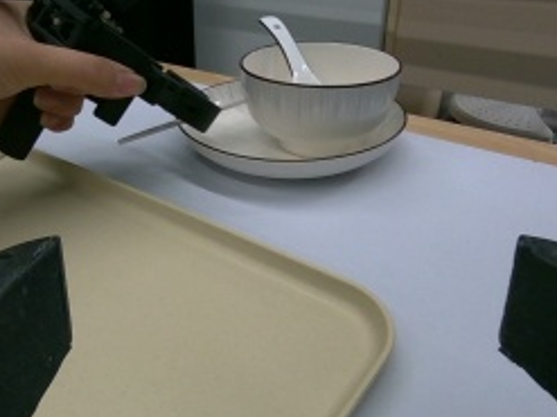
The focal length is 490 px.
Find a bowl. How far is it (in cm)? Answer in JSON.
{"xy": [321, 118], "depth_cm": 32.0}
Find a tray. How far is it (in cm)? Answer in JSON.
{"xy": [231, 348], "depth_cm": 22.0}
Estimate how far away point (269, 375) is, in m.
0.207
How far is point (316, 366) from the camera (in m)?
0.210
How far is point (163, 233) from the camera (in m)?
0.297
